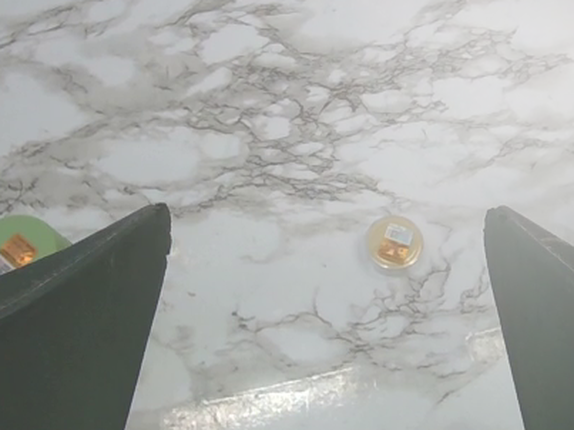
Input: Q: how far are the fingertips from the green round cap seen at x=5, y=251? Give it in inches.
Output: 8.4 inches
